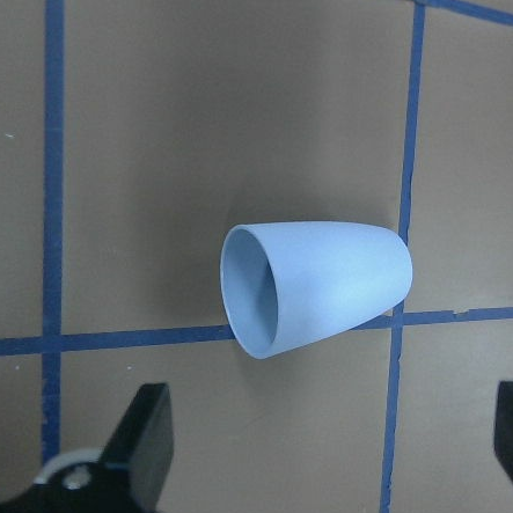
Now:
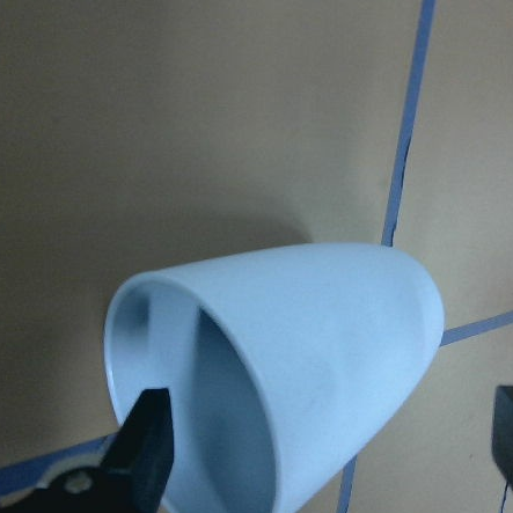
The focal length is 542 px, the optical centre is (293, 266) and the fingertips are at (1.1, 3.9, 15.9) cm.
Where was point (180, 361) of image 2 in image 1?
[255, 276]
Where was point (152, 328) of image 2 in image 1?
[244, 258]
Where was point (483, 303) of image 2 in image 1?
[512, 293]
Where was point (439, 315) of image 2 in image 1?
[400, 273]
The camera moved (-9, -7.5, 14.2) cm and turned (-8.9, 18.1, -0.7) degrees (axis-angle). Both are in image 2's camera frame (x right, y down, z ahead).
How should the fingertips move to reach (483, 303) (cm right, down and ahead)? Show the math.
In image 1: (512, 293)
Lens distortion: small
With the camera's turn undone = (512, 293) rotated by (8.9, -18.1, 0.7) degrees = (330, 210)
Parallax in x = 330 - 483 = -153 px
Pixels from centre = 330 - 293 = 37 px
Depth = (focal length × move right - pixels from centre × move ahead) / parallax = (542 × (-9) - 37 × 14.2) / (-153) = (-4878 - 525.4) / (-153) = -5403.4 / (-153) = 35.3 cm
Right of the camera = (x - centre x) × depth / focal length = (483 - 293) × 35.3 / 542 = 12.4 cm
Down from the camera = (y - centre y) × depth / focal length = (303 - 266) × 35.3 / 542 = 2.4 cm
Offset = (right, down, depth) - fingertips = (12.4, 2.4, 35.3) - (1.1, 3.9, 15.9) = (11.3, -1.5, 19.4) cm
Would closing now pinch that exact spot? no
